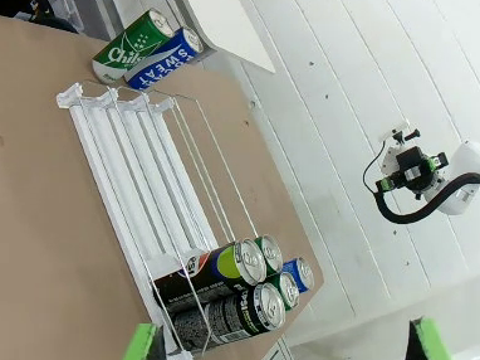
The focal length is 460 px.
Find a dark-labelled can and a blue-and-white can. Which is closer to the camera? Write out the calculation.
Dark-labelled can: at (251, 314), depth ≈ 48.9 cm
Blue-and-white can: at (185, 44), depth ≈ 66.8 cm
Depths: 48.9 < 66.8
Closer: dark-labelled can
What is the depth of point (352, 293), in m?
1.97
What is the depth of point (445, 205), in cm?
87.3
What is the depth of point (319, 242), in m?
2.02
